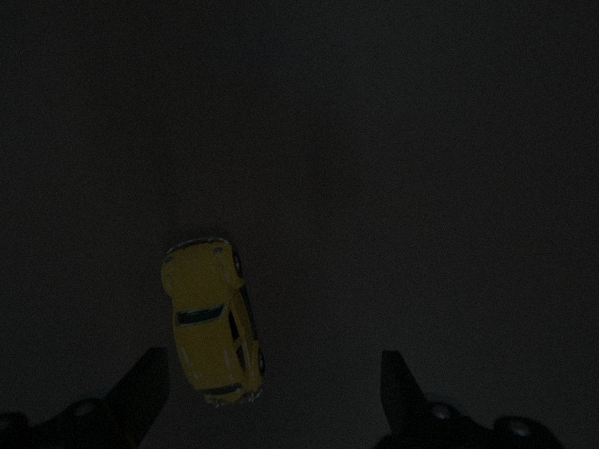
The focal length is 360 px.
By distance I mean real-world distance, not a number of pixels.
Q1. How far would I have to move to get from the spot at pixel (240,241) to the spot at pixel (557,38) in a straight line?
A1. 22.3 cm.

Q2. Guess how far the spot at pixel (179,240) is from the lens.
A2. 23.4 cm.

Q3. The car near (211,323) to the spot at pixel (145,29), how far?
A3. 17.8 cm.

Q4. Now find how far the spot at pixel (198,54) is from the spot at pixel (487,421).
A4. 30.6 cm.

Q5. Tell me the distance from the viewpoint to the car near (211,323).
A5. 20.6 cm.

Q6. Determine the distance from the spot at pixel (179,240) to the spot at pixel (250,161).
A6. 6.8 cm.

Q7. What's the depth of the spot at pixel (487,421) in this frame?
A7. 24.8 cm.

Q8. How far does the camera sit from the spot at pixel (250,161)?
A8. 22.4 cm.

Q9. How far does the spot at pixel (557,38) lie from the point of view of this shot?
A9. 20.8 cm.

